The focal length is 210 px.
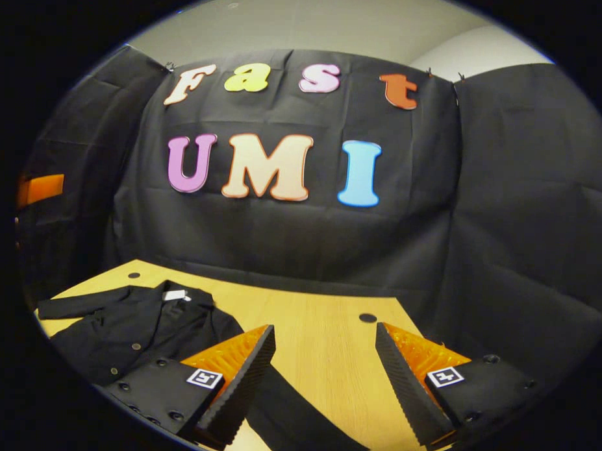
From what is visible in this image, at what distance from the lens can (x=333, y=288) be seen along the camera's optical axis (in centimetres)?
89.8

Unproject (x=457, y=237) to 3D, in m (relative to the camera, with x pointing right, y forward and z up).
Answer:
(0.704, 0.782, -0.042)

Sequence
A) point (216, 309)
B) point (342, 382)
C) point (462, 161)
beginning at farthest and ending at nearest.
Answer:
point (462, 161) → point (216, 309) → point (342, 382)

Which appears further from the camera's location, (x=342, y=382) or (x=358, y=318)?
(x=358, y=318)

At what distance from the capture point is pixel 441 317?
746 millimetres

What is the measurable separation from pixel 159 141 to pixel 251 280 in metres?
0.97

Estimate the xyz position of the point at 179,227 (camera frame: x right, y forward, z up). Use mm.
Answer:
(-602, 938, 7)

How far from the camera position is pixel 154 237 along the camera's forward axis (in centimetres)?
94.2

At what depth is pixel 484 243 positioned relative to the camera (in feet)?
2.00

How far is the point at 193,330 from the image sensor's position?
1.264 feet

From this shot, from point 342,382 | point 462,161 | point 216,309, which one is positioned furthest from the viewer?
point 462,161

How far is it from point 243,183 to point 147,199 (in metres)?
0.58

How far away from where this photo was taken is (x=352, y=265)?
34.80 inches

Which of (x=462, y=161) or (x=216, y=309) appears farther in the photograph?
(x=462, y=161)

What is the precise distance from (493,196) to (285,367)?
3.123 feet

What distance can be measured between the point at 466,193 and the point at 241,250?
1.07 m

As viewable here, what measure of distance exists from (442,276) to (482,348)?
18.44 inches

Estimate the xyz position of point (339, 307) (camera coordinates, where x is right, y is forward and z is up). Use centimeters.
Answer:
(11.3, 57.9, -27.1)

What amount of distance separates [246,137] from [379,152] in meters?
0.59

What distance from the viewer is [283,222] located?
2.937ft

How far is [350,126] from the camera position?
0.84 metres

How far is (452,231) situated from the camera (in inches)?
32.23

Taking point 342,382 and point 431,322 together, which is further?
point 431,322
